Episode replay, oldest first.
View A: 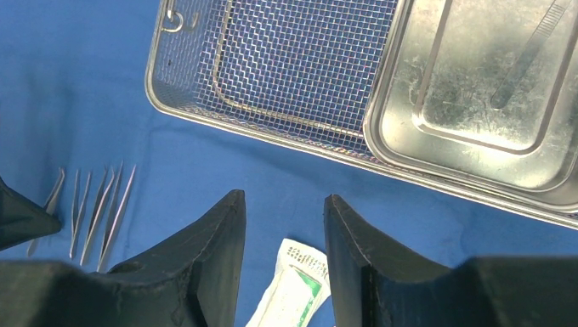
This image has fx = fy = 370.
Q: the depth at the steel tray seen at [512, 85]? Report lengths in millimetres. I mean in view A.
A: 275 mm.
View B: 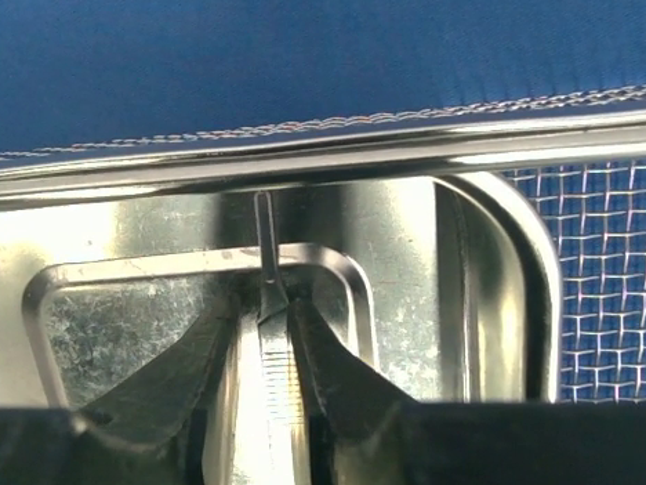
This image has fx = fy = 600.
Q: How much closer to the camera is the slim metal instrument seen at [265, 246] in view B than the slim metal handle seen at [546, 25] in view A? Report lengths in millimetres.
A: 124 mm.
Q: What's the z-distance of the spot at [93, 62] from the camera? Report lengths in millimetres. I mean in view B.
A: 140 mm.
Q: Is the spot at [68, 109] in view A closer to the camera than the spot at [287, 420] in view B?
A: No.
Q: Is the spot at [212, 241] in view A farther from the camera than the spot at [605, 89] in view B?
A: No.
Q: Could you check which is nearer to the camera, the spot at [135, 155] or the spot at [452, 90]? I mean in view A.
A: The spot at [452, 90].
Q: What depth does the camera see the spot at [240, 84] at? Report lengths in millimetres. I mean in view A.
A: 343 mm.
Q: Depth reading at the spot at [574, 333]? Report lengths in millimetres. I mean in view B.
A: 156 mm.
